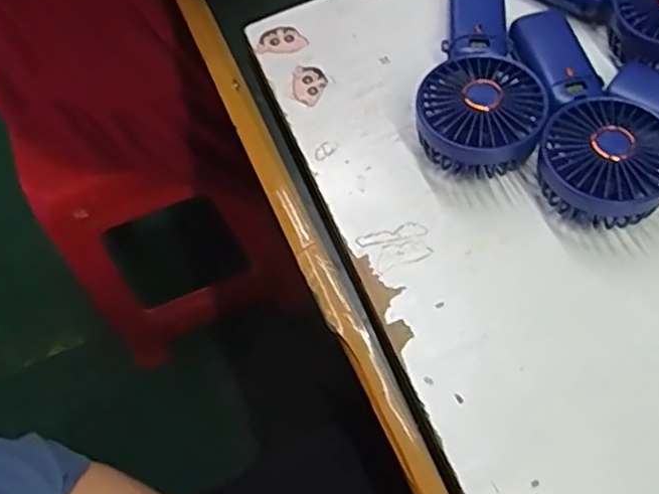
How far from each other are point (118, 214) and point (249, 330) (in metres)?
0.35

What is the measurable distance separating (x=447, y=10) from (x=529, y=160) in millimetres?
144

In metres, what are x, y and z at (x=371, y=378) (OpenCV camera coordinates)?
(0.028, 0.086, 0.420)

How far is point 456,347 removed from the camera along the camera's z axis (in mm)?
398

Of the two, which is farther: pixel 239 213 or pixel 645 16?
pixel 239 213

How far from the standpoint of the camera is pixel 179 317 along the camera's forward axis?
1.16 metres

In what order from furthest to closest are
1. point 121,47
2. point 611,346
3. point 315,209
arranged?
point 121,47 > point 315,209 > point 611,346

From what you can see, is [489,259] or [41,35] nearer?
[489,259]

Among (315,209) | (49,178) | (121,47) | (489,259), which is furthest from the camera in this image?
(49,178)

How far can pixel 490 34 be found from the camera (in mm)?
472

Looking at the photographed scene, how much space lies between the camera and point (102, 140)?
853mm

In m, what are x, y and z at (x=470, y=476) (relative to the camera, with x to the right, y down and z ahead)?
(0.081, 0.132, 0.362)

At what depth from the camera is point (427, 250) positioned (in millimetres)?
434

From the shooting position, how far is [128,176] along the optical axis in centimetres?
88.0

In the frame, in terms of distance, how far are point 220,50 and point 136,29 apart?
0.20 m

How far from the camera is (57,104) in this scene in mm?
843

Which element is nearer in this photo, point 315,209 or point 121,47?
point 315,209

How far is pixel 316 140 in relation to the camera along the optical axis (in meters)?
0.48

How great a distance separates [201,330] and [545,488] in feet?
2.98

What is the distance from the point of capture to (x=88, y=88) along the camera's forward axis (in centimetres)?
80.8

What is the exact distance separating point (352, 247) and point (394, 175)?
66 mm

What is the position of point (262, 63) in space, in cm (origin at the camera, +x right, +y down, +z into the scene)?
(-5.3, -14.6, 53.0)
